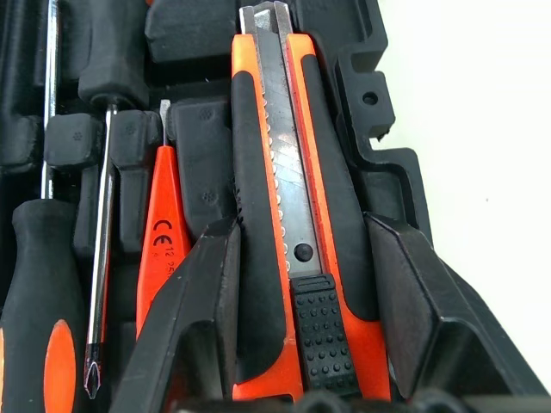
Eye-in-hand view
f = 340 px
**Question:** What's the camera depth reading for the spot at pixel 343,347 (cm)? A rough figure will do. Spell it out.
**Answer:** Eight centimetres.

**Question:** Does the spot at pixel 46,170 lie farther from the camera than the spot at pixel 209,272? Yes or no?
**Answer:** Yes.

**Question:** Which has the larger depth value, the spot at pixel 298,89 or the spot at pixel 510,213?
**Answer:** The spot at pixel 510,213.

**Question:** What is the direct line distance between the spot at pixel 436,88 and the spot at pixel 298,89 (cm)? A rough figure will do. Spell it out.
**Answer:** Seven centimetres.

